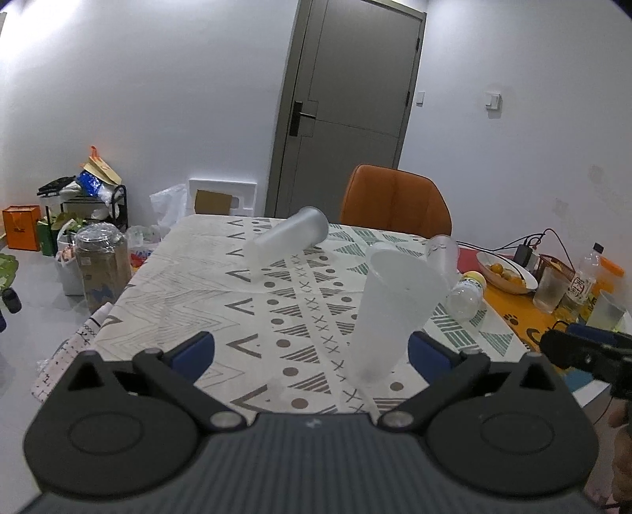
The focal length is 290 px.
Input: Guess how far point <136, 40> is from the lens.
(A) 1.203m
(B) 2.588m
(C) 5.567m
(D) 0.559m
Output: A
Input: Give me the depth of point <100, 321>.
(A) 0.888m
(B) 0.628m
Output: B
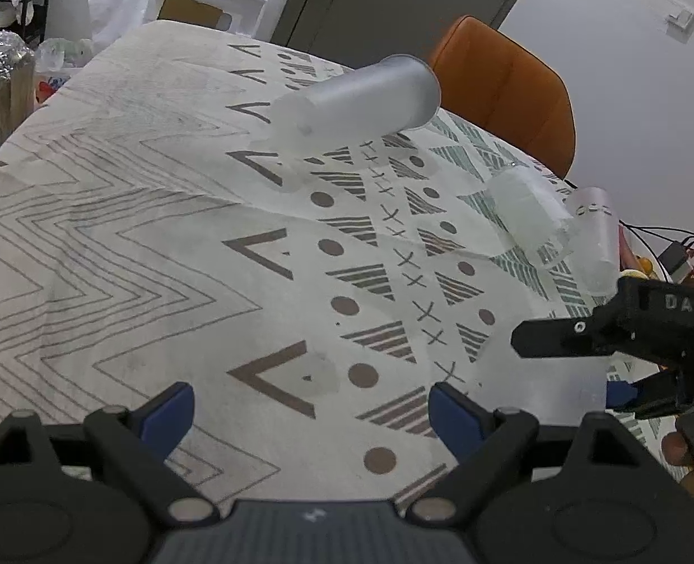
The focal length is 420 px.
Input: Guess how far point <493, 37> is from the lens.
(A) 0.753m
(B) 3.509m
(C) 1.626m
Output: A
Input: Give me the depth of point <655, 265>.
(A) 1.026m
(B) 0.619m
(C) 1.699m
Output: B
